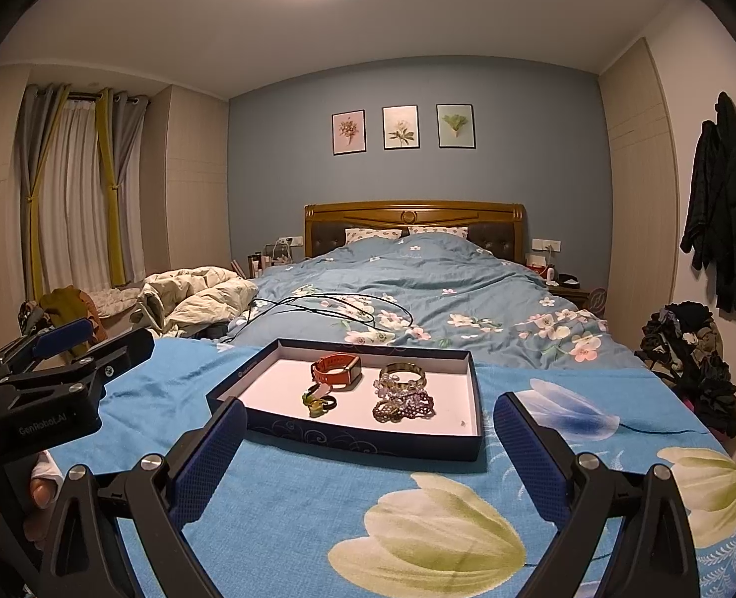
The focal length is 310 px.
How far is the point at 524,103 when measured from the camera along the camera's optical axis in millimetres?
1880

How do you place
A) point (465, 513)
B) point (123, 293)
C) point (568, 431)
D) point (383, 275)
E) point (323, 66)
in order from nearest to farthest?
point (465, 513)
point (568, 431)
point (383, 275)
point (123, 293)
point (323, 66)

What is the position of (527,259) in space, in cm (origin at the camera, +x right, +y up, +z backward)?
(127.8, 32.8, -220.4)

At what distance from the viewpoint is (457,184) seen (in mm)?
2239

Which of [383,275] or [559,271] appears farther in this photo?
[559,271]

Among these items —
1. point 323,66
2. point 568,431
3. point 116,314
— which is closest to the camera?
point 568,431

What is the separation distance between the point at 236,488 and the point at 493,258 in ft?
6.72

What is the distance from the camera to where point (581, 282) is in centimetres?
212.2

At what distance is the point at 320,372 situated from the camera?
386 mm

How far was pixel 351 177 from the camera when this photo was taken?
245.8cm

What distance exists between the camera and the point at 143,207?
2.15 metres

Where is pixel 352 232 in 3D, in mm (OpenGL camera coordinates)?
(-122, 527, -2396)

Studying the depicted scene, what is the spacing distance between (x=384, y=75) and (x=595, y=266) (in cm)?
243.4

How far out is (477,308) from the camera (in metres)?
1.08

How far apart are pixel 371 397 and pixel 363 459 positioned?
0.11 meters

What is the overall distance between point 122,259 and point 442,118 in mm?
2919

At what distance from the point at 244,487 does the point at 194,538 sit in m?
0.07

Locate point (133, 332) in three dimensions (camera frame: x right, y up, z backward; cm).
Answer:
(-12.6, -1.6, -12.7)

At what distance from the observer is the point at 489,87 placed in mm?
1929

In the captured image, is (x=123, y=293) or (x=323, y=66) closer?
(x=123, y=293)

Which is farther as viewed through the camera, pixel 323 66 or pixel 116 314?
pixel 323 66

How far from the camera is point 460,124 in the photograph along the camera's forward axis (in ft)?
6.87

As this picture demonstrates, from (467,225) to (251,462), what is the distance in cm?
227.0
